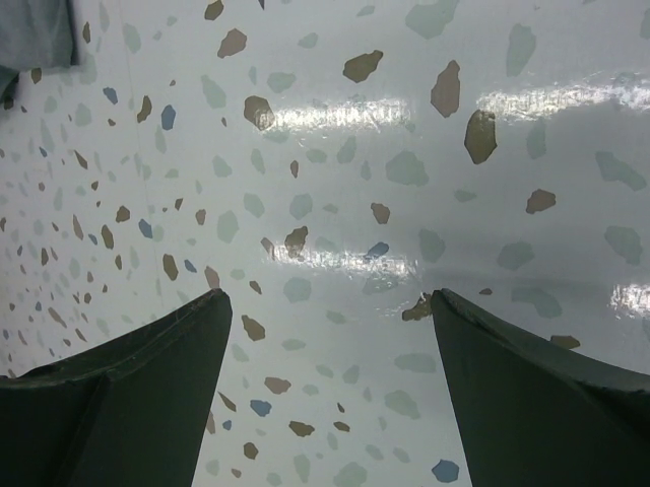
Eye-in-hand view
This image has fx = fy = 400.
[request] Is pixel (586, 348) nearer than 40 centimetres to the camera or not?
[reply] Yes.
[request] Which one is less deep in the scene, pixel (201, 280) or pixel (513, 152)?
[reply] Pixel (513, 152).
[request] I need to know which is nearer the camera, pixel (396, 306) or pixel (484, 267).
[reply] Pixel (484, 267).
[request] What distance is pixel (483, 38) from the camera at?
[reply] 14.9 centimetres.
